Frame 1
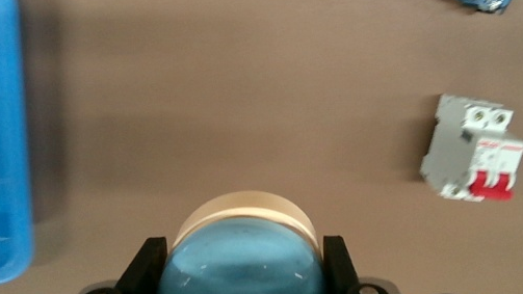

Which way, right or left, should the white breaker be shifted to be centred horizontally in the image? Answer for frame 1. left
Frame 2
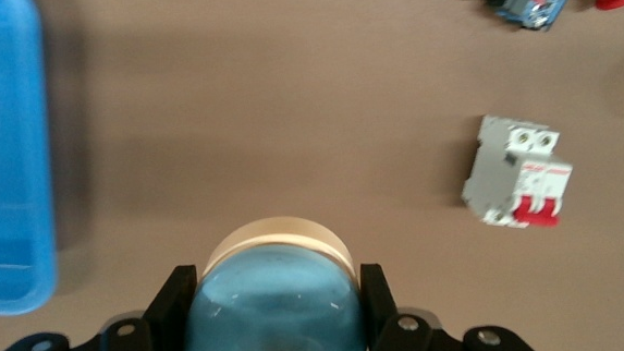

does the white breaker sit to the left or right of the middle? right
